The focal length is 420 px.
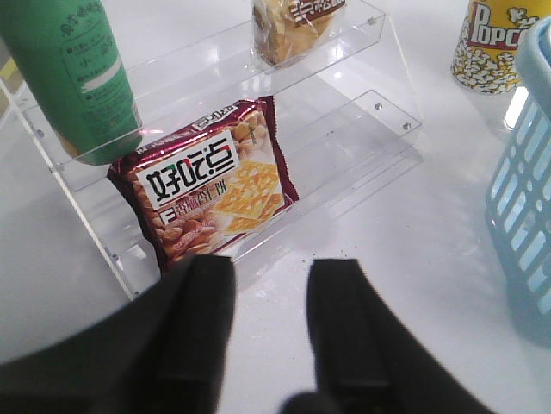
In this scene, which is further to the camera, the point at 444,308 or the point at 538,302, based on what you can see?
the point at 444,308

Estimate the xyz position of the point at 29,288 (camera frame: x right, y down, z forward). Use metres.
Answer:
(-0.224, 0.091, 0.387)

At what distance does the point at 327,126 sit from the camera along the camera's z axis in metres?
0.518

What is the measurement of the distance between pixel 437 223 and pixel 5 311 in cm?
41.1

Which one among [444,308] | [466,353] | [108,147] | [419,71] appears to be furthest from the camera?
[419,71]

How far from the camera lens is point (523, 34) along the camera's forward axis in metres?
0.473

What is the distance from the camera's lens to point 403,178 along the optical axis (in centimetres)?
46.5

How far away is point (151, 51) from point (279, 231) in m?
0.360

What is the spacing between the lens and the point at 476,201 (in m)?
0.445

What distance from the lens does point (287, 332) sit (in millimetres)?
361

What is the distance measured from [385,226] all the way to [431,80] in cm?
25.2

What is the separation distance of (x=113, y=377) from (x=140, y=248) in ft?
1.190

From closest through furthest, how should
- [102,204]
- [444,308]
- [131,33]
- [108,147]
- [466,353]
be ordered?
[108,147]
[466,353]
[444,308]
[102,204]
[131,33]

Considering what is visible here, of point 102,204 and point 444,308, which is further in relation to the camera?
point 102,204

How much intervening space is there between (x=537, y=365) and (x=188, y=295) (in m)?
0.357

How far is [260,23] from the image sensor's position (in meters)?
0.392

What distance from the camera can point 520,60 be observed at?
0.306m

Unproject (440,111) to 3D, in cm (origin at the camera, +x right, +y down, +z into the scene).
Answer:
(20.6, -9.5, 53.2)

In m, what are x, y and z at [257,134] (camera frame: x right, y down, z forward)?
(-0.016, -0.045, 0.356)

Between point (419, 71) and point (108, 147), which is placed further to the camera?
point (419, 71)

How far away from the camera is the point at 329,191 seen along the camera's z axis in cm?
45.4

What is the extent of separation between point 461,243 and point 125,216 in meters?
0.336

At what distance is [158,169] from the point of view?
0.315 m
